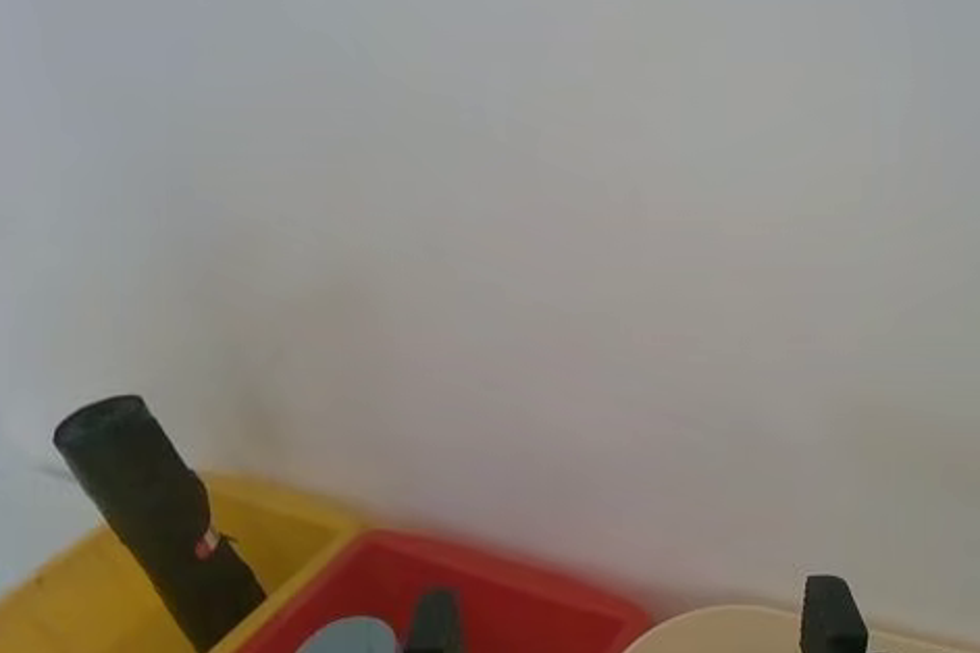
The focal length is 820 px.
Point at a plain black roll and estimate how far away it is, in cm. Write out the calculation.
Position in the image: (115, 443)
Edges: (123, 543), (203, 487)
Size in the image = sqrt((203 - 123)^2 + (543 - 487)^2) = 98 px
Physical size: about 4.6 cm
Distance from the camera = focal length * physical size / size in the image = 820 * 4.6 / 98 = 38.5 cm
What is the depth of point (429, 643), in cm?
15.4
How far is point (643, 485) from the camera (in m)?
0.366
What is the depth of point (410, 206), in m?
0.340
